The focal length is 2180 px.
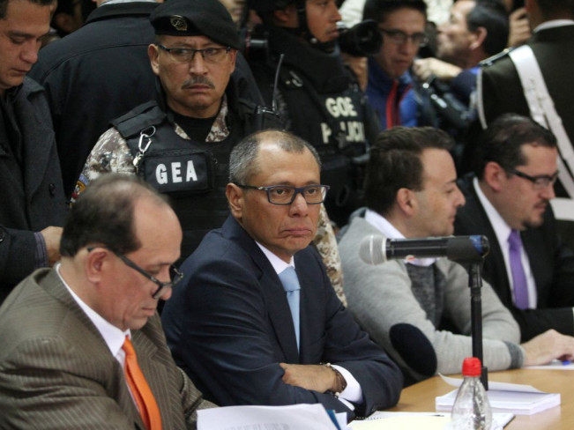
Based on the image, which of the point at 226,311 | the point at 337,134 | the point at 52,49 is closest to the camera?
the point at 226,311

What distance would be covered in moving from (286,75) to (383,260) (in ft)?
10.1

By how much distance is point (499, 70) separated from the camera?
959 centimetres

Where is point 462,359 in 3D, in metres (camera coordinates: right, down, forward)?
(0.61, 0.51, 7.59)

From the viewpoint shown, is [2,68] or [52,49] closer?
[2,68]

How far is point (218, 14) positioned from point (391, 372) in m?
1.32

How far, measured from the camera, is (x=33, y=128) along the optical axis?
6.47 meters

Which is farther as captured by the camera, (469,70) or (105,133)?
(469,70)

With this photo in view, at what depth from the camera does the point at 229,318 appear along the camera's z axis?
6086 millimetres

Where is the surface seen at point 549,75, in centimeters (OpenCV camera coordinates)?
(115, -61, 953)

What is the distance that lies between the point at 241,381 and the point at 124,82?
1.73 meters

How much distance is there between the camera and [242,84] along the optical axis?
25.3ft

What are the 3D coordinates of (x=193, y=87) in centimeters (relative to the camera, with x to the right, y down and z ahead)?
(-30, -41, 702)

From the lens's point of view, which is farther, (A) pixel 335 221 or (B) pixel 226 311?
(A) pixel 335 221

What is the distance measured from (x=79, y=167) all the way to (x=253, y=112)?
617 mm

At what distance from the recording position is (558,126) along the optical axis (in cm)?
965

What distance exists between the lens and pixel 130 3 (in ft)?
25.3

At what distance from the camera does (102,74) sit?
731 centimetres

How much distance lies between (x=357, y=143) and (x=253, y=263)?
280 centimetres

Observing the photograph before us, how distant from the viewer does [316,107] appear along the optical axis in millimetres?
8828

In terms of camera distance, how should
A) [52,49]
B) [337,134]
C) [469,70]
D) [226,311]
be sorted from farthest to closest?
[469,70] → [337,134] → [52,49] → [226,311]

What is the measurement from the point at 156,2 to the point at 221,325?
6.71 feet

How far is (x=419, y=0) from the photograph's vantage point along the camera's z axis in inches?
429
